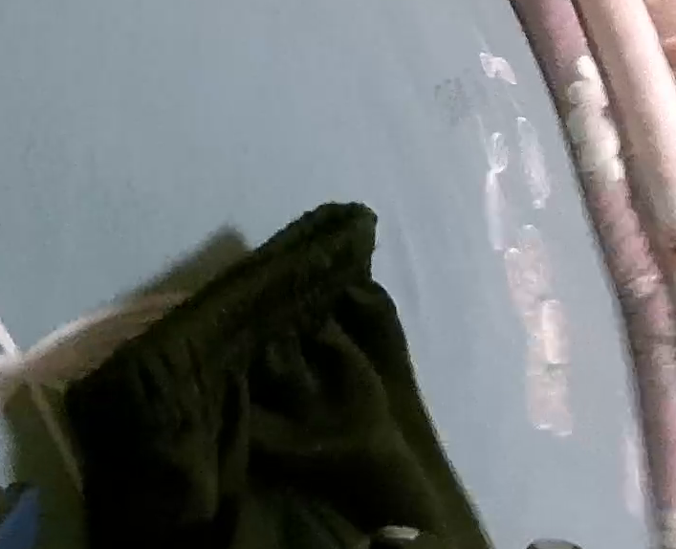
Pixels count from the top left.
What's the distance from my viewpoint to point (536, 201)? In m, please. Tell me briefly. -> 0.664 m from the camera.
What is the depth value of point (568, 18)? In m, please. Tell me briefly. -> I'd say 0.928 m.
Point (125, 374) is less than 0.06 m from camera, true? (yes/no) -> no
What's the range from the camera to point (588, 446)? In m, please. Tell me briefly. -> Approximately 0.660 m.
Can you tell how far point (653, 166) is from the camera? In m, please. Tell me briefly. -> Depth: 0.965 m.
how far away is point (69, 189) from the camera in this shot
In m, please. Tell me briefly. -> 0.176 m.
